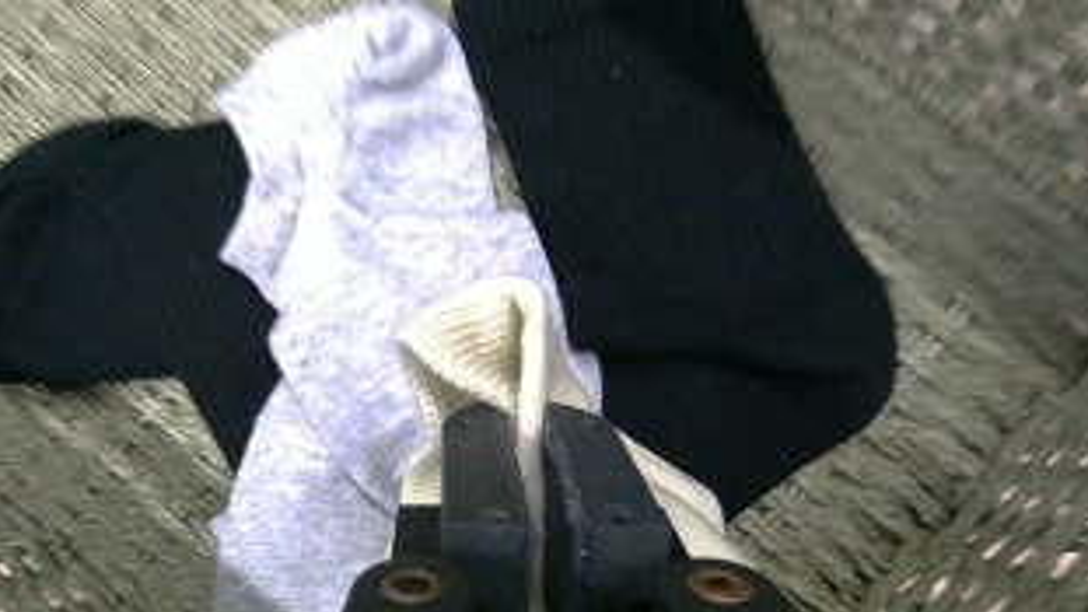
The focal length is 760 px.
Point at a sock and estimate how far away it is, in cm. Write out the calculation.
Position in the image: (725, 299)
Edge pixels: (558, 275), (804, 158)
Size in the image = √((804 - 558)² + (275 - 158)²) = 272 px
Physical size ≈ 7.3 cm
Distance = focal length · physical size / size in the image = 760 · 7.3 / 272 = 20.4 cm
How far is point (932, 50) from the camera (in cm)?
18.6
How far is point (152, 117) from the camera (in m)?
0.224
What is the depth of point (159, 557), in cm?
22.2
